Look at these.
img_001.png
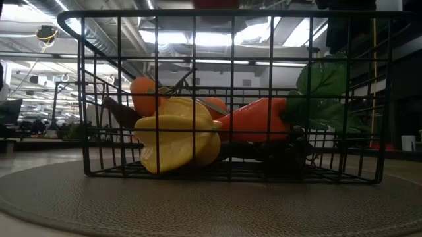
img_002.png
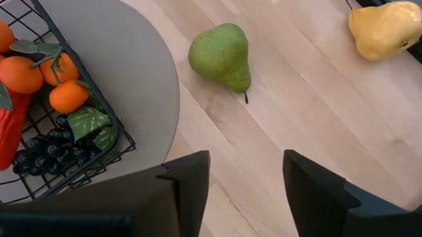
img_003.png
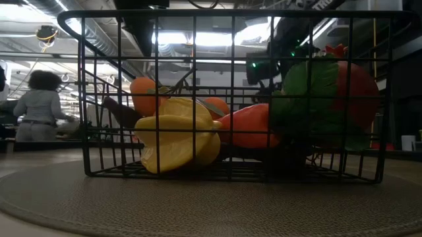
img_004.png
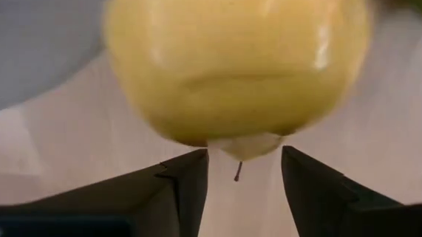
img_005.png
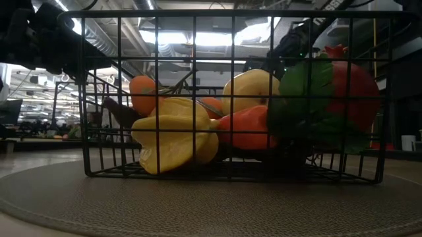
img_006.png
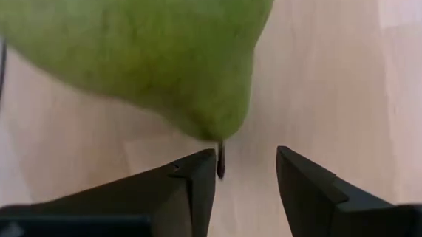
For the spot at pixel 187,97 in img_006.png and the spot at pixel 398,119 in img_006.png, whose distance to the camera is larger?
The spot at pixel 398,119 in img_006.png is deeper.
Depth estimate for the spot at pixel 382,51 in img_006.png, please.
127 millimeters, roughly.
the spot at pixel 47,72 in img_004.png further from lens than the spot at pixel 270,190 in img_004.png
No
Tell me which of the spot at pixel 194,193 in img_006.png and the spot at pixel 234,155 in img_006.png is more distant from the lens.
It's the spot at pixel 234,155 in img_006.png.
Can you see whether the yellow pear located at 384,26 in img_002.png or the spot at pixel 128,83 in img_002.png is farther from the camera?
The spot at pixel 128,83 in img_002.png is deeper.
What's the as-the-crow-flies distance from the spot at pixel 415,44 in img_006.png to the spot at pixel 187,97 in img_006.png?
Around 131 millimeters, point to point.
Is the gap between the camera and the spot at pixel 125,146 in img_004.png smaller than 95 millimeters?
No
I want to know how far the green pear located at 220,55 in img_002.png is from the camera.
About 293 millimeters from the camera.
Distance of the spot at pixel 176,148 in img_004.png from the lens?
It's 142 millimeters away.
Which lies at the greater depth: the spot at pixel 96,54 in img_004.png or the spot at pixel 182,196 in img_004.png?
The spot at pixel 96,54 in img_004.png is the farther one.
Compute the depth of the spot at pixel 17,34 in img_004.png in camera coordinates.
123 millimeters, roughly.
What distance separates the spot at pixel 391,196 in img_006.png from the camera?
About 138 millimeters.
